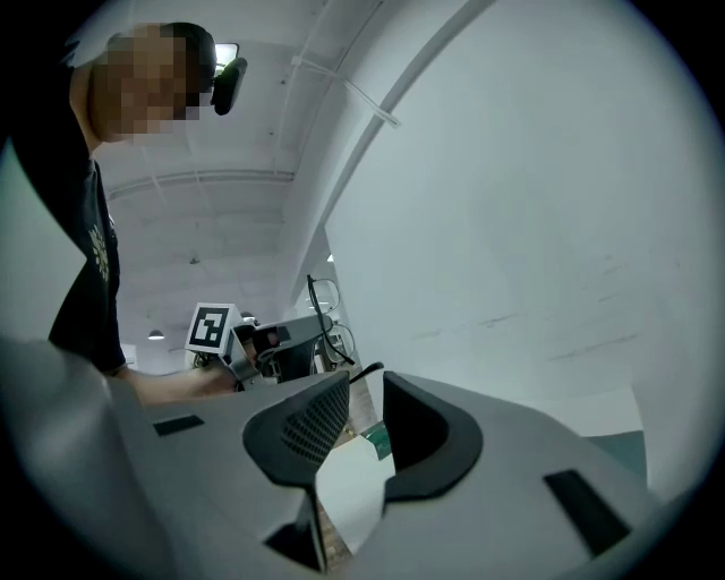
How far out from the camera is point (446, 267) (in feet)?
1.97

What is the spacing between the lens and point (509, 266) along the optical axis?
0.42 m

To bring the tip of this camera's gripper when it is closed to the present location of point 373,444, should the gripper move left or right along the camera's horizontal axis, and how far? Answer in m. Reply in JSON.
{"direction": "right", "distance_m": 0.031}

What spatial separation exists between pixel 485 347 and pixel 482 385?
0.529 ft

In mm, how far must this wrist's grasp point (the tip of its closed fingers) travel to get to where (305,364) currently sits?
142

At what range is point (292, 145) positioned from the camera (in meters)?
1.68

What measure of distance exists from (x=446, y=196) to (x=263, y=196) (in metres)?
3.03

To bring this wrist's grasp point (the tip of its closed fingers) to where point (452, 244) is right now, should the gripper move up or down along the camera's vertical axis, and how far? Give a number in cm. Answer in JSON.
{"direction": "up", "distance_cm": 20.8}

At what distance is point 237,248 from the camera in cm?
346.0

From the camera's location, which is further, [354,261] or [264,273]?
[264,273]

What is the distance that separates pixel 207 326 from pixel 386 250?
0.81 metres

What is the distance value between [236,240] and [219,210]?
1.02 meters

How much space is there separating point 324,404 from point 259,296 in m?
7.07

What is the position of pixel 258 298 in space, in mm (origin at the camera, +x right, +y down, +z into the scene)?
(-4057, 449, 5963)

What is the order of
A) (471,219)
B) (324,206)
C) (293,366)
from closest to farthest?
1. (293,366)
2. (471,219)
3. (324,206)

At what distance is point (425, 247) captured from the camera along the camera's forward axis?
0.67 m

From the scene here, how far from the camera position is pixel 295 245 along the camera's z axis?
2.51m

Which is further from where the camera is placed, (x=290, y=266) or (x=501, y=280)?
(x=290, y=266)

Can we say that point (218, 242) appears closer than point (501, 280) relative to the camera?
No

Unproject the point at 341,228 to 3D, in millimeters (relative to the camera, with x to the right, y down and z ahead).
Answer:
(-171, -446, 1251)

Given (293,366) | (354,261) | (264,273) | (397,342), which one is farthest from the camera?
(264,273)

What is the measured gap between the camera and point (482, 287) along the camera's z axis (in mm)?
497

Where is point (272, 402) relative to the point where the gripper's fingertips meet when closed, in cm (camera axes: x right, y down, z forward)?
(-3.5, 0.0, -4.3)

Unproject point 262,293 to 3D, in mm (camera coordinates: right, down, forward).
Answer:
(-3823, 267, 5848)

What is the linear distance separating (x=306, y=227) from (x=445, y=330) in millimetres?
1908

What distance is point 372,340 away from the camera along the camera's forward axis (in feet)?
3.61

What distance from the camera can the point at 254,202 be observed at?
2484 mm
